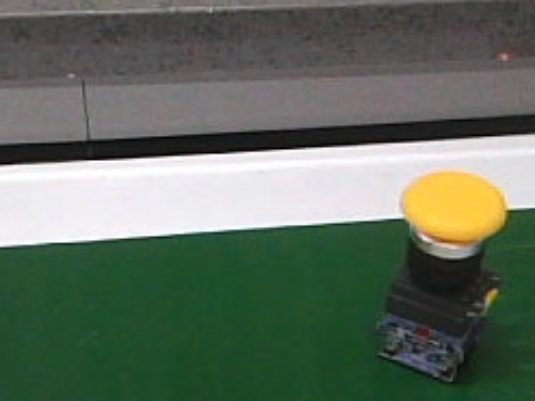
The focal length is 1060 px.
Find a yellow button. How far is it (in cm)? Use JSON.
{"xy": [451, 204], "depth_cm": 38.2}
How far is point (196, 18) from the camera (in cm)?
59.2
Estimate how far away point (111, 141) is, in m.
0.649
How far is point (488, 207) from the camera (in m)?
0.381
